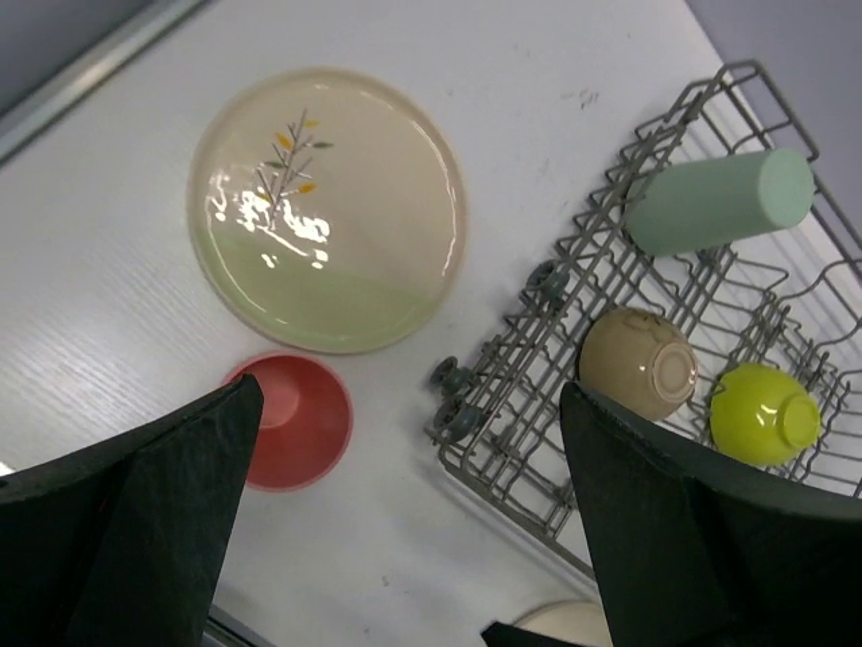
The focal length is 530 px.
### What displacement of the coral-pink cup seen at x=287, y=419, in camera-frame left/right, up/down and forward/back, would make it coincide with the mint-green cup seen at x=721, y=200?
33.3 centimeters right, 16.7 centimeters up and 2.8 centimeters forward.

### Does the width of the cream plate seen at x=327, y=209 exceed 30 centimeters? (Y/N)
N.

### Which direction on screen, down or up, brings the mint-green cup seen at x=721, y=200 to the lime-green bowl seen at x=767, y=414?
Down.

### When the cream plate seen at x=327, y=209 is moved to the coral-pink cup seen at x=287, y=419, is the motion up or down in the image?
Down.

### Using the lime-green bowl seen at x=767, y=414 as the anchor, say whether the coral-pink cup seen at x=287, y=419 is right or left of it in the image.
Left.

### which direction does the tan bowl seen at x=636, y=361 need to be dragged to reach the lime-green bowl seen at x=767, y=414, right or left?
Right.

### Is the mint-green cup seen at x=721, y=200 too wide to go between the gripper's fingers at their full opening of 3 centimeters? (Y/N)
Y.

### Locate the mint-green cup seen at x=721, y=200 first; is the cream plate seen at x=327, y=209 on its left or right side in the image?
Left.

